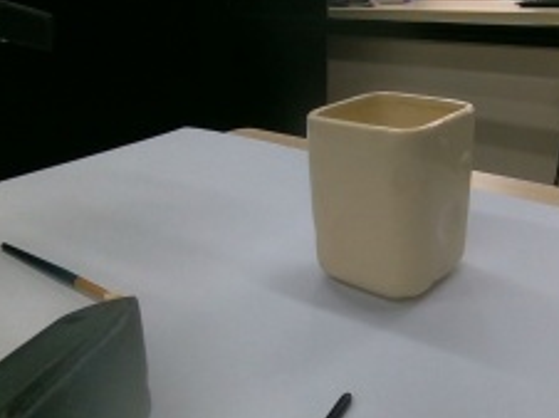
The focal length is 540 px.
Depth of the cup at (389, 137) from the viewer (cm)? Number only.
28.2
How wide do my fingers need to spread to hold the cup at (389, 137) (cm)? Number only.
9.6
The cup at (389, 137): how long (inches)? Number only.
5.5
